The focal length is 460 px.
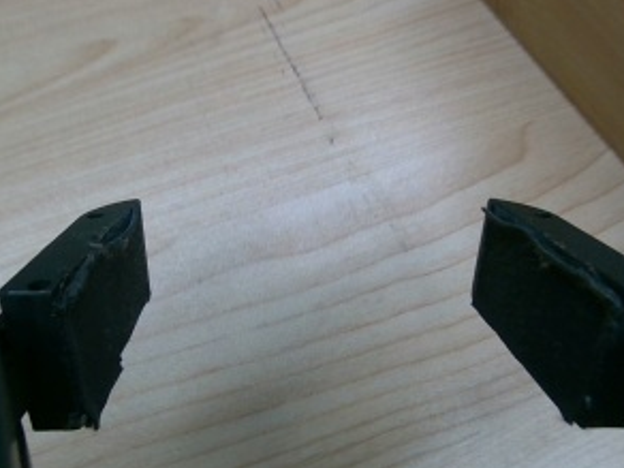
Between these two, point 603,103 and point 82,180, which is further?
point 603,103

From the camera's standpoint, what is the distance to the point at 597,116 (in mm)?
174

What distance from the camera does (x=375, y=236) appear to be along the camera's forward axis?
14.9 centimetres

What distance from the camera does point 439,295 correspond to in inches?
5.58

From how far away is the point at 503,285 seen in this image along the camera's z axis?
0.303ft

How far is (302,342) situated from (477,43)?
0.141 meters

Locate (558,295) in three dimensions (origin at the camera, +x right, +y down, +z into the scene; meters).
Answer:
(0.041, 0.010, 0.080)

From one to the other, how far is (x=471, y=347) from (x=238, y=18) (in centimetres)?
15.1

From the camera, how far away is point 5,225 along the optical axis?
138mm

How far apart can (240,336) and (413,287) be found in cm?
5.4

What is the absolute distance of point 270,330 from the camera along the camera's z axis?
0.132 m

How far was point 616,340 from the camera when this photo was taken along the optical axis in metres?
0.072

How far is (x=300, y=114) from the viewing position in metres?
0.167

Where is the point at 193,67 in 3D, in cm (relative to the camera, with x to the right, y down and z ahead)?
(-4.5, -6.3, 17.3)

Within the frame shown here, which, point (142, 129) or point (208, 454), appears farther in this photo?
point (142, 129)

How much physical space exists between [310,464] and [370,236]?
0.069 meters

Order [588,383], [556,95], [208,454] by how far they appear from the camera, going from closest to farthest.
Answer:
[588,383] → [208,454] → [556,95]

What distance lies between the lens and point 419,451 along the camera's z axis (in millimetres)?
122

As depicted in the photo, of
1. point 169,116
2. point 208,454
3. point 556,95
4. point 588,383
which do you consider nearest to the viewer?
point 588,383

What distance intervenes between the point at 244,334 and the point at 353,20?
13.6 centimetres

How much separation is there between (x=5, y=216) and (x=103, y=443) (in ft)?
0.255

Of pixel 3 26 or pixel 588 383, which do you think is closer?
pixel 588 383

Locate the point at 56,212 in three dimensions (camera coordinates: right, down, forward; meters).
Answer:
(-0.081, -0.007, 0.141)
